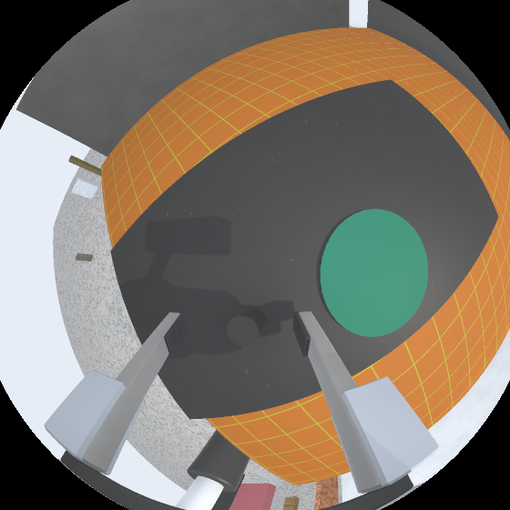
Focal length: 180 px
**Question:** Distance of the coaster at x=373, y=272 from the gripper fingertips?
a: 0.056 m
b: 0.101 m
**Answer:** b

**Question:** remaining gripper advance to the spot at pixel x=308, y=68?
a: 0.086 m
b: 0.046 m
c: 0.158 m
d: 0.025 m
**Answer:** a

**Question:** How far in the gripper's pointing direction does the spot at pixel x=280, y=342 lie beyond the fingertips?
a: 0.026 m
b: 0.014 m
c: 0.048 m
**Answer:** b

**Question:** Determine if the spot at pixel x=308, y=68 is positioned left of the end effector.
a: Yes
b: No
**Answer:** b

**Question:** How far is the spot at pixel x=325, y=263 from the end effector fingertips?
a: 0.071 m
b: 0.048 m
**Answer:** a

